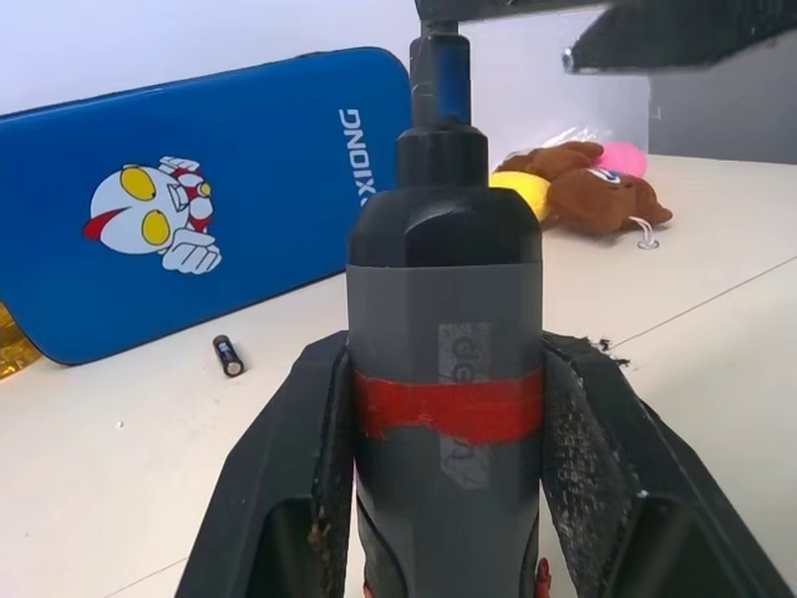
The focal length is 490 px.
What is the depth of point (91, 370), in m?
0.38
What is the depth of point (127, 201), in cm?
35.8
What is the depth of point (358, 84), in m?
0.41
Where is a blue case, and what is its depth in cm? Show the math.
Location: (176, 204)
Edge pixels: (182, 83), (228, 311)
Apparent size = sqrt((228 - 182)^2 + (311 - 83)^2) = 233 px
Actual size: about 18.0 cm
Depth = focal length * actual size / apparent size = 490 * 18.0 / 233 = 37.9 cm
